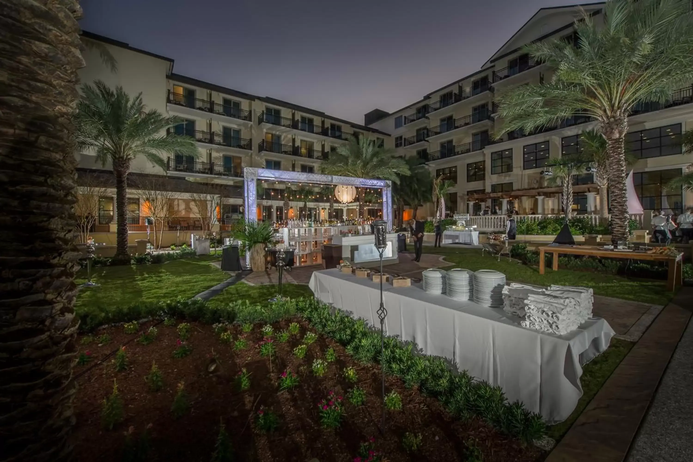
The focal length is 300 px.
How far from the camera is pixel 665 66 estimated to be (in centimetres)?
1023

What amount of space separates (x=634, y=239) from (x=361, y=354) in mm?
17117

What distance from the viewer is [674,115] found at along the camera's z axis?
2072 cm

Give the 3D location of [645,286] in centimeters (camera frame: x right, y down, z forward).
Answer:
(744, 138, 757)

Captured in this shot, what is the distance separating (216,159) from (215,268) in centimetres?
2479

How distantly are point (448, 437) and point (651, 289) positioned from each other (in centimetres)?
804

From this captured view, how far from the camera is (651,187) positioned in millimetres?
22203

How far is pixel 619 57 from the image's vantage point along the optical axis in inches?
388

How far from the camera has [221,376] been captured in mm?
3477

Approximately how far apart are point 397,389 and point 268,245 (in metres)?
8.92

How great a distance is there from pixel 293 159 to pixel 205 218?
1739cm

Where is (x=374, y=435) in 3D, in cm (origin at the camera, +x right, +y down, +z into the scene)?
(24, 171, 255)

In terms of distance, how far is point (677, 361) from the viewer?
366 cm

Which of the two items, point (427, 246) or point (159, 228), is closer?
point (427, 246)

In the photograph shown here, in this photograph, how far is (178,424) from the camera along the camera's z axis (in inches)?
104

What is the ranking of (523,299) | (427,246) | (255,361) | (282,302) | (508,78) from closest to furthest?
(523,299)
(255,361)
(282,302)
(427,246)
(508,78)

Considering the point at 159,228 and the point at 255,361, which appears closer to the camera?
the point at 255,361

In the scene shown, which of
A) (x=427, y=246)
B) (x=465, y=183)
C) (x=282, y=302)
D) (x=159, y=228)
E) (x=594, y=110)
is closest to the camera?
(x=282, y=302)

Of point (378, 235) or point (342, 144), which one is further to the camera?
point (342, 144)

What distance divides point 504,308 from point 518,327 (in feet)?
1.37

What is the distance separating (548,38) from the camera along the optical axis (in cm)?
2548

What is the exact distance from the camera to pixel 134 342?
4.53 meters

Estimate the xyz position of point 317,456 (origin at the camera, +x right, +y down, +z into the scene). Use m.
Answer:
(-0.22, 1.71, 2.30)
